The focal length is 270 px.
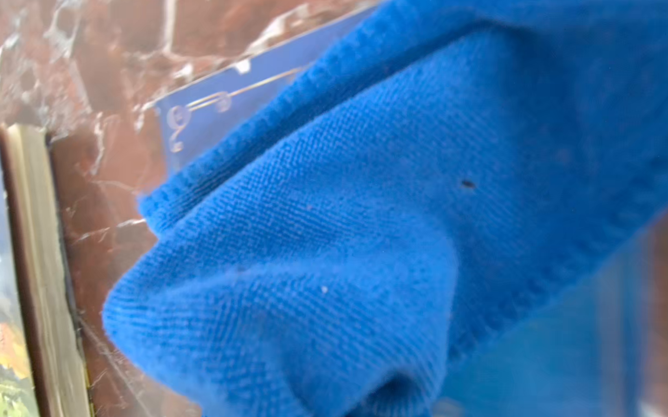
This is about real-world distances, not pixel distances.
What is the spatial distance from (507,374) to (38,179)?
0.815 feet

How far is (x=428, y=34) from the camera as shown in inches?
2.83

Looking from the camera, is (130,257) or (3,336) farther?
(3,336)

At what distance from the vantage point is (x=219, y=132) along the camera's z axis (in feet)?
0.36

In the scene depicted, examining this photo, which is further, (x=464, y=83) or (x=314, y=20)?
(x=314, y=20)

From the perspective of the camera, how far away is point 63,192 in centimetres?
15.7

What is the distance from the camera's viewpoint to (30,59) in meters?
0.16

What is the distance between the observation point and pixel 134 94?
0.13 metres

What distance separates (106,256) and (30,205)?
0.183ft

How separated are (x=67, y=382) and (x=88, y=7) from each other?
0.21 metres

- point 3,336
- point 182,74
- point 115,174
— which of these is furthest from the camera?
point 3,336

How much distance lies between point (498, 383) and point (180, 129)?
147mm

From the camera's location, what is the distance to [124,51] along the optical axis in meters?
0.13

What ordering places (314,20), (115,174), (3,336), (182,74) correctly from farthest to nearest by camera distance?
(3,336), (115,174), (182,74), (314,20)

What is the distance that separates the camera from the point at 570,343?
78 mm

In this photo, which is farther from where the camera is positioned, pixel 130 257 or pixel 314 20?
pixel 130 257

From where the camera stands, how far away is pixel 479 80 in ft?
0.23

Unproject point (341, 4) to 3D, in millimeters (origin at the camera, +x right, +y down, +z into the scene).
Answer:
(2, -62, 91)

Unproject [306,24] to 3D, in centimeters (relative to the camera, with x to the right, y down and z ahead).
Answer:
(-1.0, -5.9, 9.5)

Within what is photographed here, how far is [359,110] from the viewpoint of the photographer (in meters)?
0.07

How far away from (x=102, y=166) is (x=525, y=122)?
0.19 metres

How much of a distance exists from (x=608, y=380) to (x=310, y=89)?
107mm

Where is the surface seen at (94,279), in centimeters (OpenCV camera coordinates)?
(-14.8, 4.1, 15.5)
